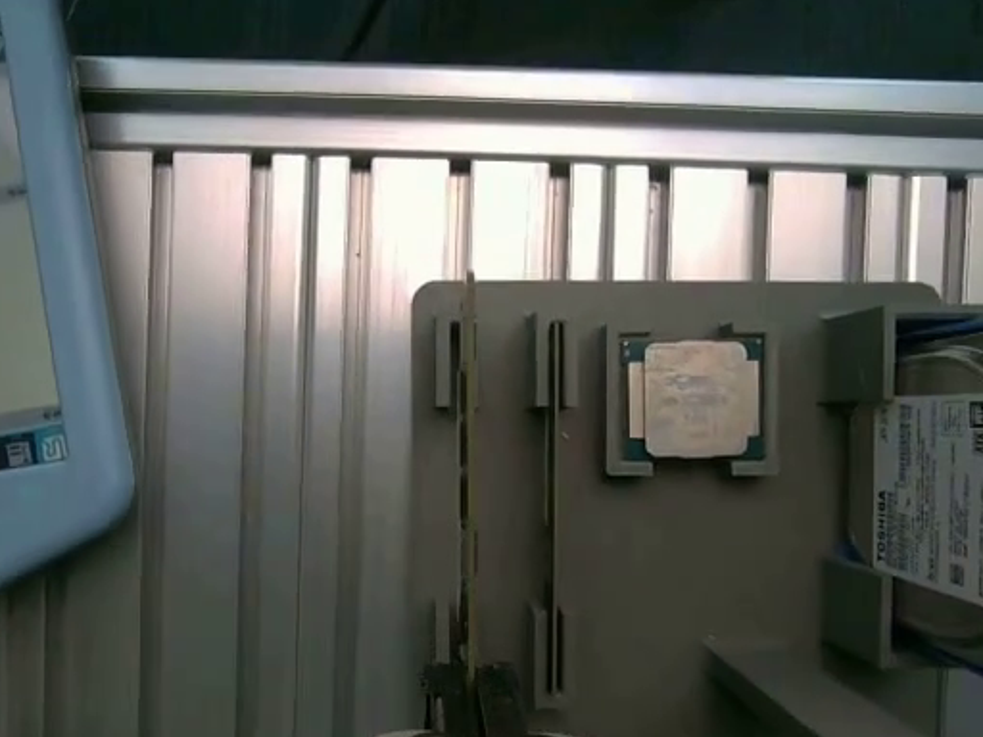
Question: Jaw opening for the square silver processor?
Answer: Around 1.9 in

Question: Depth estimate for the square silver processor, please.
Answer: Around 11.0 in

